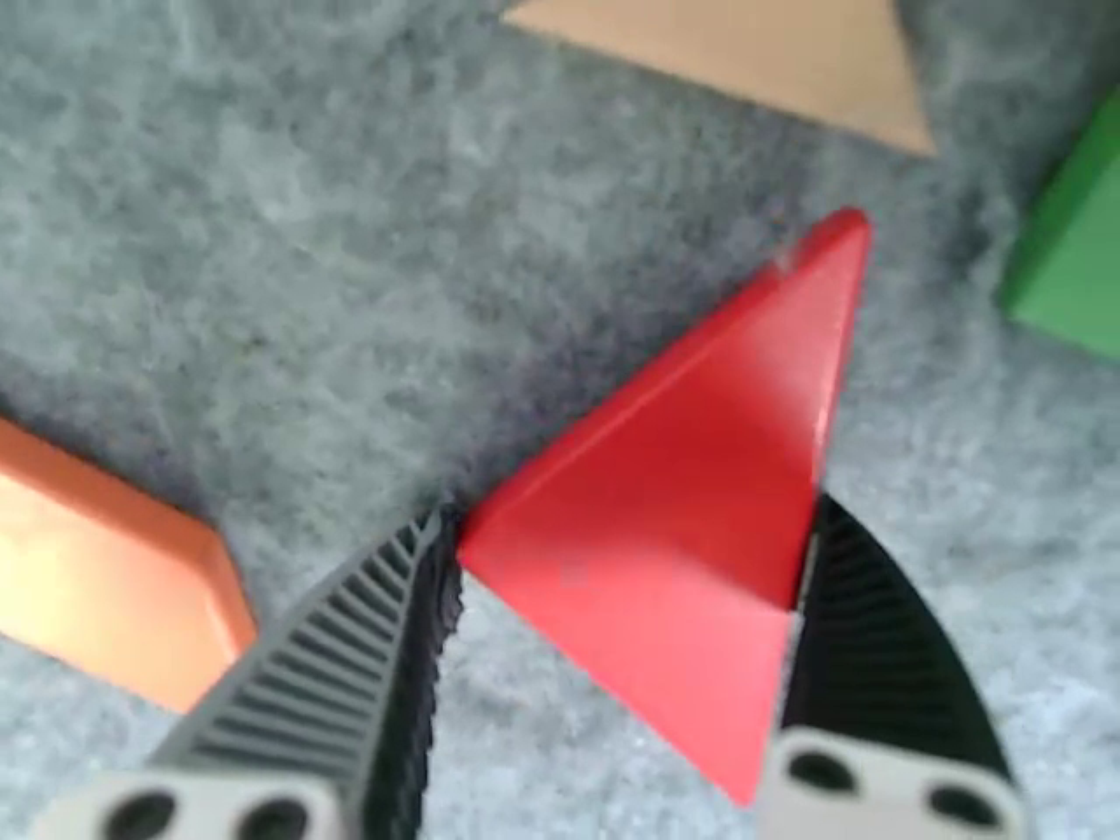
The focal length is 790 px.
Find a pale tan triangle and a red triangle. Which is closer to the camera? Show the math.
Pale tan triangle: at (818, 60), depth ~ 9.4 cm
Red triangle: at (643, 543), depth ~ 11.5 cm
Compare the depths: 9.4 < 11.5
Closer: pale tan triangle
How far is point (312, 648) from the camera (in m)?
0.093
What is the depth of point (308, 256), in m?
0.104
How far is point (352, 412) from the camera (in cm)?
11.4
